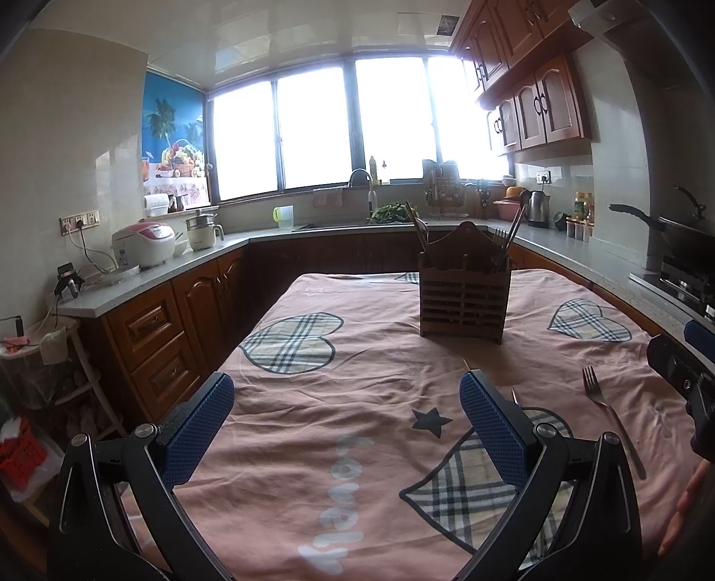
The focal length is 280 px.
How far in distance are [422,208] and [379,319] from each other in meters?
1.585

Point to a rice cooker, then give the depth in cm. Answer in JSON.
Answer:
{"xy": [143, 243], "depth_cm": 98.5}

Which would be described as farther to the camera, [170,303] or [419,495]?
[170,303]

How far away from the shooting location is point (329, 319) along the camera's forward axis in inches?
20.86

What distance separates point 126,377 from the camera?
27.58 inches

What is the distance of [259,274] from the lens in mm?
1685

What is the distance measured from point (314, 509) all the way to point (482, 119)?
237.7 cm

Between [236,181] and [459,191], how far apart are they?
74.28 inches

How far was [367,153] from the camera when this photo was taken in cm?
203.4

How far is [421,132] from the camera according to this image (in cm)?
190.9

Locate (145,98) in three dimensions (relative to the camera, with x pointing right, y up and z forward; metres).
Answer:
(-1.417, 1.386, 1.191)

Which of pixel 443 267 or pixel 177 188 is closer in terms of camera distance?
pixel 443 267

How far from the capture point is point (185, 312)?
3.485 ft

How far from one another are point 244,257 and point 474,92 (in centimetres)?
197.2

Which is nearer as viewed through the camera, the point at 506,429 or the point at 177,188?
the point at 506,429

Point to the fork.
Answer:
[612,418]

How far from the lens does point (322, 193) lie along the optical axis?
1.981 metres

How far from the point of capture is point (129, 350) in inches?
28.74

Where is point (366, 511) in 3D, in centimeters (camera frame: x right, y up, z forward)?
(1.8, -17.9, 17.3)
